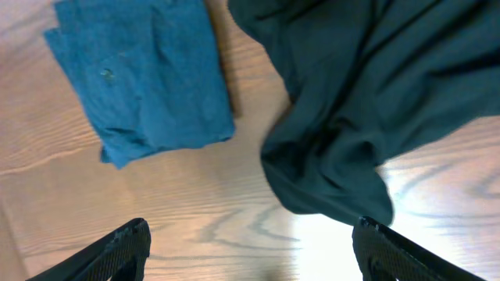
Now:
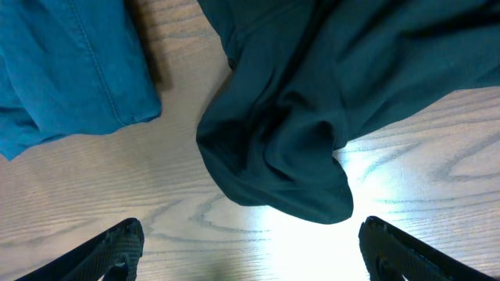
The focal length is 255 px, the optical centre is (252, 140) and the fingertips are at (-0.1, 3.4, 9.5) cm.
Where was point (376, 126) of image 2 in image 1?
[411, 146]
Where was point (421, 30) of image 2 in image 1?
[445, 69]
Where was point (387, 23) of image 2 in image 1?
[415, 66]
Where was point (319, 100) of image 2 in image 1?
[363, 123]
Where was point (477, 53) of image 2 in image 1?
[494, 87]
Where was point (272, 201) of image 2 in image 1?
[323, 207]
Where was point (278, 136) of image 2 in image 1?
[330, 152]
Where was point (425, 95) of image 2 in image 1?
[452, 121]
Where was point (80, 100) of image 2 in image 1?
[185, 123]
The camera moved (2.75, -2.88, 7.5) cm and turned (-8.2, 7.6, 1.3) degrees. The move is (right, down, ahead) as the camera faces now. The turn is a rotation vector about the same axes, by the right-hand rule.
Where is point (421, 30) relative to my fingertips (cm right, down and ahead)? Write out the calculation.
In image 1: (445, 69)
Lens distortion: small, but the point shifts too little to triangulate reliably
Estimated depth ≈ 23.3 cm
Right of the camera ≈ 15.7 cm
Down from the camera ≈ -10.3 cm
Offset = (right, down, depth) - fingertips = (15.7, -10.3, 23.3) - (-0.1, 3.4, 9.5) = (15.8, -13.7, 13.8) cm
Would the fingertips close on that exact spot? no
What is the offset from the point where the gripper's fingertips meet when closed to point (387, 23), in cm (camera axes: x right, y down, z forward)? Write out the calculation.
In image 1: (415, 66)
Lens distortion: small, but the point shifts too little to triangulate reliably
Estimated depth ≈ 23.3 cm
Right of the camera ≈ 12.5 cm
Down from the camera ≈ -10.9 cm
Offset = (right, down, depth) - fingertips = (12.5, -10.9, 23.3) - (-0.1, 3.4, 9.5) = (12.6, -14.3, 13.8) cm
Would the fingertips close on that exact spot? no
